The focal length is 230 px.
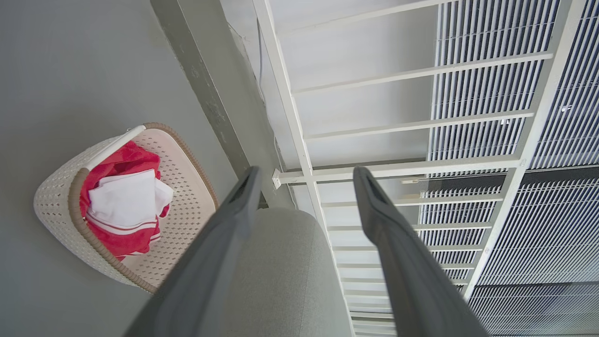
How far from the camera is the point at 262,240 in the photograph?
653 millimetres

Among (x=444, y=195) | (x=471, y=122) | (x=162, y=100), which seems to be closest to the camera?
(x=162, y=100)

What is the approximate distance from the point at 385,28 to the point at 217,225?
34.13 inches

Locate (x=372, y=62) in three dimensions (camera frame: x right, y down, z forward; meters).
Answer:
(0.262, -0.352, 0.805)

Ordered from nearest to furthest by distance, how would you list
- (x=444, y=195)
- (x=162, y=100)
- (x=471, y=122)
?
(x=162, y=100) < (x=471, y=122) < (x=444, y=195)

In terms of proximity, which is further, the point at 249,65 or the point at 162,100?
the point at 249,65

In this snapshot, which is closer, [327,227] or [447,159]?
[447,159]

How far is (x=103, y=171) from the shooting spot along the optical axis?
34.9cm

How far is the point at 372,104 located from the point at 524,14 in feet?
1.589

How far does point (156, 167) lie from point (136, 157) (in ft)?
0.135

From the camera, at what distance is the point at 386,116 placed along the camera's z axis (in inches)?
35.46

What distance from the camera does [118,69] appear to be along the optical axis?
46.8 centimetres

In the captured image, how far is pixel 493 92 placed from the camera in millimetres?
708

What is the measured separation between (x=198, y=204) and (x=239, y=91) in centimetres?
45.9

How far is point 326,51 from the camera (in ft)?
2.653

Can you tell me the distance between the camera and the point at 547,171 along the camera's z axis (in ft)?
2.927

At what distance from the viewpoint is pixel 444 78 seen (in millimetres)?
711

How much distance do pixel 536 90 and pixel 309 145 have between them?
810 mm

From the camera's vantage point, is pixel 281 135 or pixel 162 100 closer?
pixel 162 100

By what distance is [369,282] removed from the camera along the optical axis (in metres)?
1.463

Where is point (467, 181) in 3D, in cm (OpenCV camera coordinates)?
(73.6, 8.9, 97.6)

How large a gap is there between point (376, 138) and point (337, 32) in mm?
449

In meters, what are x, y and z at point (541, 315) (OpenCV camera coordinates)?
(1.657, 1.055, 1.416)
